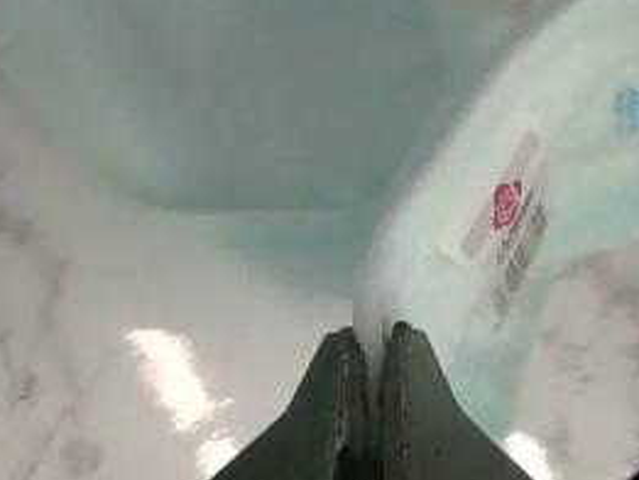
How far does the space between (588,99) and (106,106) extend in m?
0.17

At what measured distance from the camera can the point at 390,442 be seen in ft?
0.33

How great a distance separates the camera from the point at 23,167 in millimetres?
297

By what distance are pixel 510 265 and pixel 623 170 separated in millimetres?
50

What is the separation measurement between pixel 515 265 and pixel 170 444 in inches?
7.35

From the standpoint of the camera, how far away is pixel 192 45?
0.32 meters

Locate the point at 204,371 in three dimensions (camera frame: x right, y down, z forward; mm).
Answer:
(-39, 45, 334)

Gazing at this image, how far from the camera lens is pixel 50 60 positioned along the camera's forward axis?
298 millimetres

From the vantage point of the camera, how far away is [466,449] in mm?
96

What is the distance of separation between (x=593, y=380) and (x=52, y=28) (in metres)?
0.28

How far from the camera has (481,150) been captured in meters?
0.16

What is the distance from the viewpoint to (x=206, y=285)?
33.1cm

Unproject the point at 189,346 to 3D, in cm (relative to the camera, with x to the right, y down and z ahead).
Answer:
(-4.3, 3.6, 33.0)

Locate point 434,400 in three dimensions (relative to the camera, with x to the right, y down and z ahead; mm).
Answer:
(13, 19, 111)

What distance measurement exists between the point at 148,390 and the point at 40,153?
8.5 cm

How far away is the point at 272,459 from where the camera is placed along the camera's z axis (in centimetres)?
9.5

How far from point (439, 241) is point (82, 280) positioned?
0.599 feet

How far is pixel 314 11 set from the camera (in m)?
0.34
